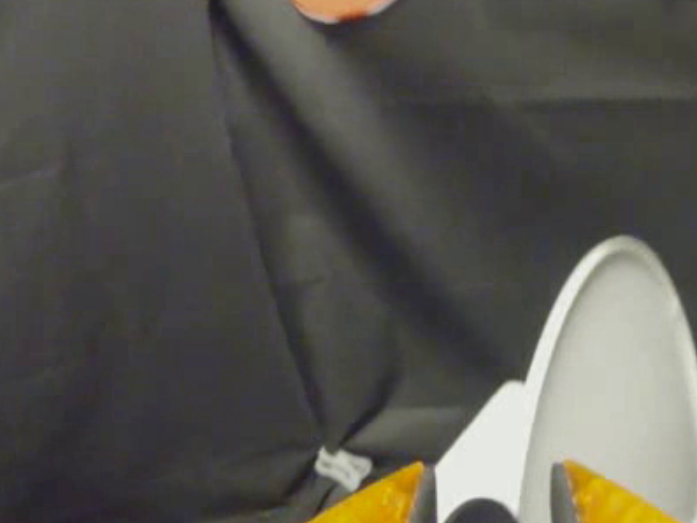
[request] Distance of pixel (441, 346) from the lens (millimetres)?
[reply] 1292 mm.
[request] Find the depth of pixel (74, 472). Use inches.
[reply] 46.6 in.
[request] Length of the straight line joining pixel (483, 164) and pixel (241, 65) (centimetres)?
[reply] 60.5 cm.
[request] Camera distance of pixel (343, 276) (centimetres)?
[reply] 135.8 cm.
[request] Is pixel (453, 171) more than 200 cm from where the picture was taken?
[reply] No.
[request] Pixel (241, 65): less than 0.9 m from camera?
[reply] No.
